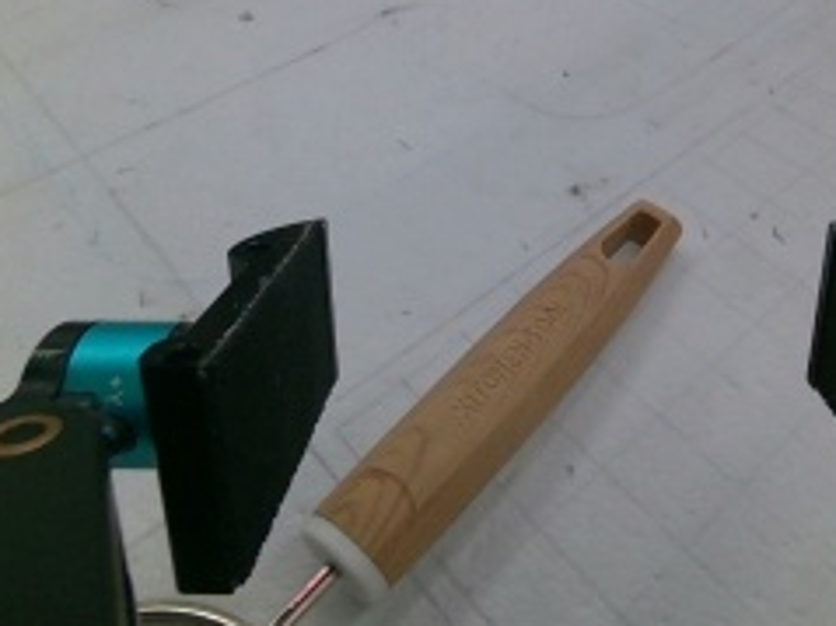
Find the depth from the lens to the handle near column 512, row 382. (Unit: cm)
16.4cm
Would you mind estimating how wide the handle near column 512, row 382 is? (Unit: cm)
2.2cm
